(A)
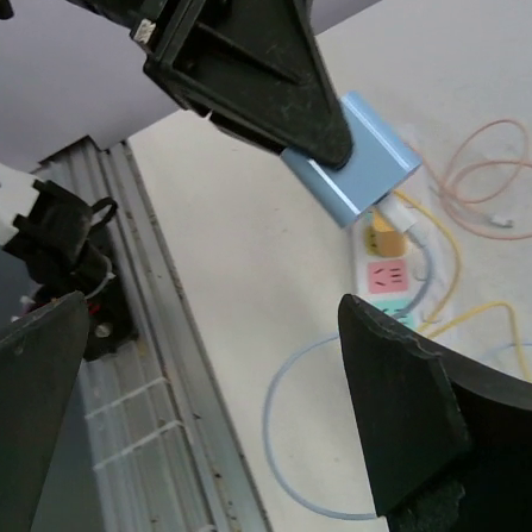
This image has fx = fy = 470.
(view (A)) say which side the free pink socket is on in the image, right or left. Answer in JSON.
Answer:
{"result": "right"}
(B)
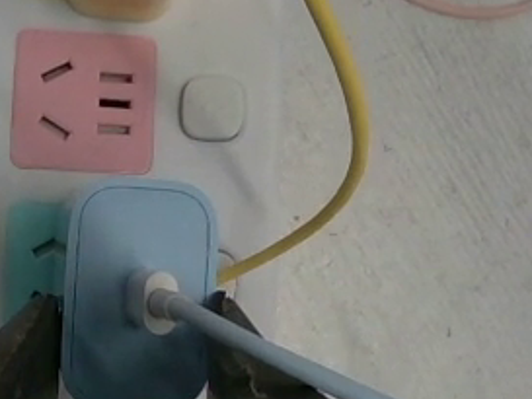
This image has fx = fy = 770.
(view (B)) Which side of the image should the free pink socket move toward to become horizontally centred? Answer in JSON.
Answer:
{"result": "right"}
